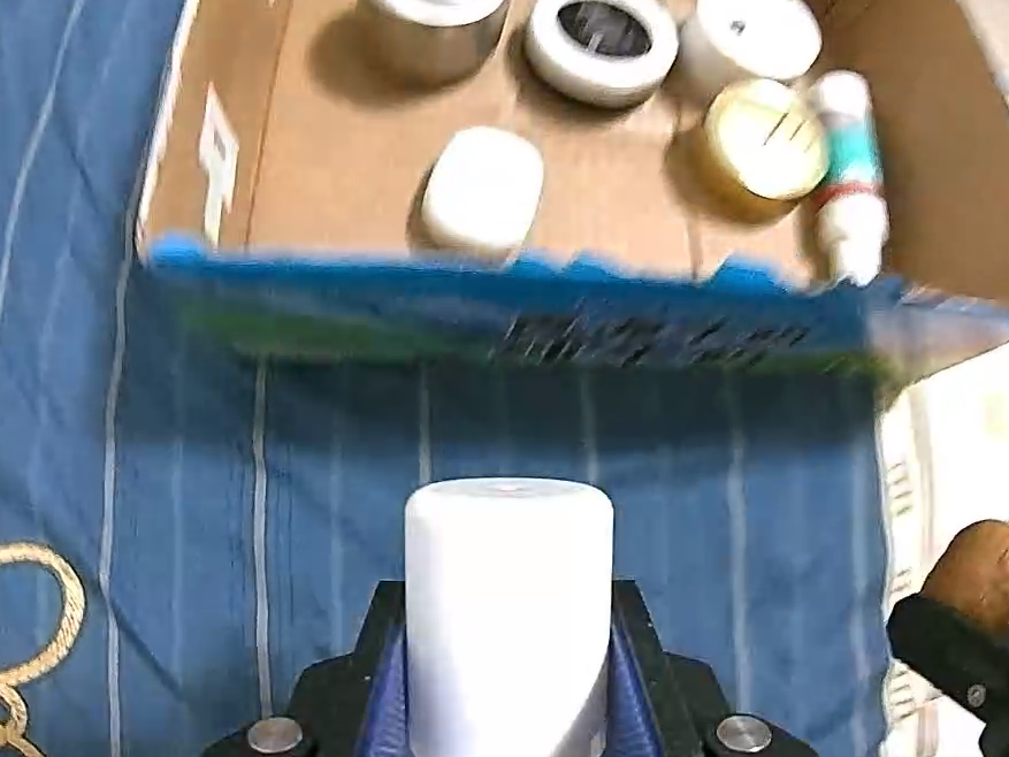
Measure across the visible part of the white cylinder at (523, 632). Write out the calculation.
Physical size ≈ 2.9 cm
Edges: (406, 632), (609, 632)
Size in the image = 609 − 406 = 203 px
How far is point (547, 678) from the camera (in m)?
0.094
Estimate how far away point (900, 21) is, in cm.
28.3
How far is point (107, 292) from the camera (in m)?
0.270
